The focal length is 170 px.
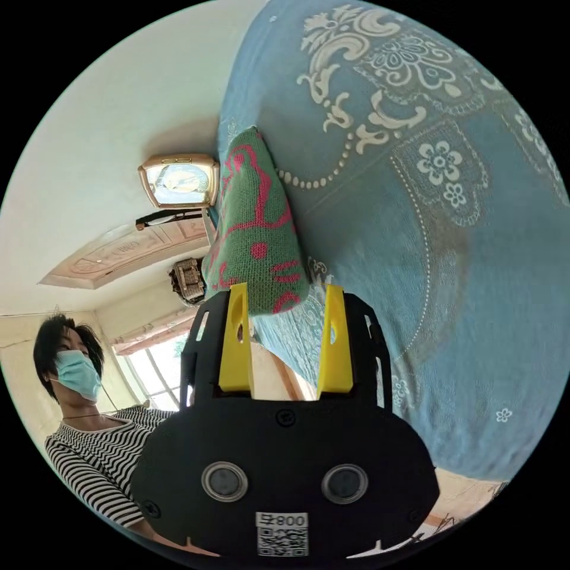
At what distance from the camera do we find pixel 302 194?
0.25m

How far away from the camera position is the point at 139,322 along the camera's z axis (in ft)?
9.41

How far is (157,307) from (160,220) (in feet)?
9.50

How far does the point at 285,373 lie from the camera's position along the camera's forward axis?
419.4 cm

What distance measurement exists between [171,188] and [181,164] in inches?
9.55

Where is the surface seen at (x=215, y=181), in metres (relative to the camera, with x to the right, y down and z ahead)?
(-0.405, -0.614, 0.777)

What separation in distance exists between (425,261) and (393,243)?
41mm

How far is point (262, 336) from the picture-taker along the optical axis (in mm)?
1017

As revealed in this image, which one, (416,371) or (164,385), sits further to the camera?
(164,385)

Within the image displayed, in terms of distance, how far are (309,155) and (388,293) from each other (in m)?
0.22

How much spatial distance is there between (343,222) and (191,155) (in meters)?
0.87

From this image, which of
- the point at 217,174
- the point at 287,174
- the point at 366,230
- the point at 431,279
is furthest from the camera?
the point at 217,174

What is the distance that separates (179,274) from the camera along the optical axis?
96.65 inches

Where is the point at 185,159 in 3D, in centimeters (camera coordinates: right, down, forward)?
(-49.1, -62.8, 56.4)

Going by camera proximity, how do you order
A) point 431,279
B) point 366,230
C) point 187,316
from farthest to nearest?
1. point 187,316
2. point 366,230
3. point 431,279

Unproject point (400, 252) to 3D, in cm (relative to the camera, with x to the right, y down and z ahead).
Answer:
(12.2, -4.1, 15.2)

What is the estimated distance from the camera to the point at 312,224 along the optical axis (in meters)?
0.26

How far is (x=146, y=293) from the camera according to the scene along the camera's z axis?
2.97m

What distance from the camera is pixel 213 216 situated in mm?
1063

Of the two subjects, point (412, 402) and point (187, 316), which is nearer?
point (412, 402)

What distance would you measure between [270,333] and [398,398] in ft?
2.21

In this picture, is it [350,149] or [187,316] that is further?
[187,316]

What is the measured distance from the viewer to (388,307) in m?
0.19
